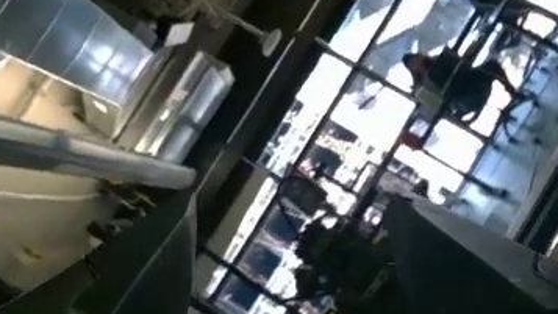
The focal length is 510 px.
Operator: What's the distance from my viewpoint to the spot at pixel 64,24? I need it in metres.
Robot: 2.62
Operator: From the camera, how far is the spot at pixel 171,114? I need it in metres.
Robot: 4.09
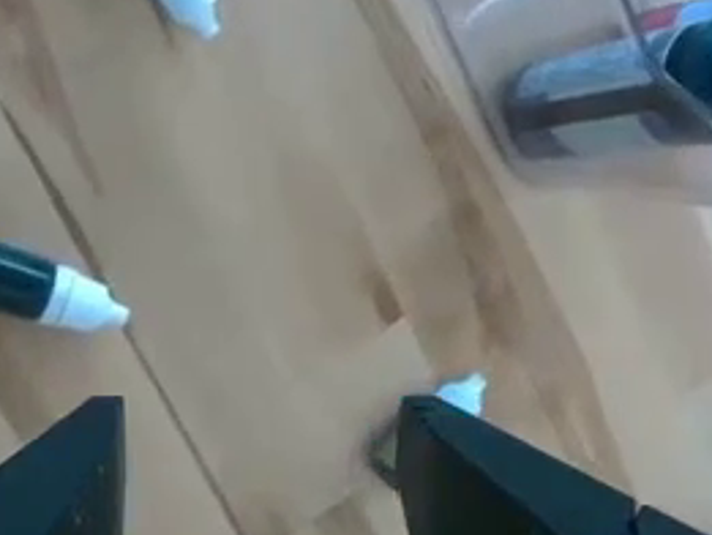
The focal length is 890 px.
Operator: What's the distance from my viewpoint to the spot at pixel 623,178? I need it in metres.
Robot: 0.35
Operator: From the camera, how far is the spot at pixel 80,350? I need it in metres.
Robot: 0.26
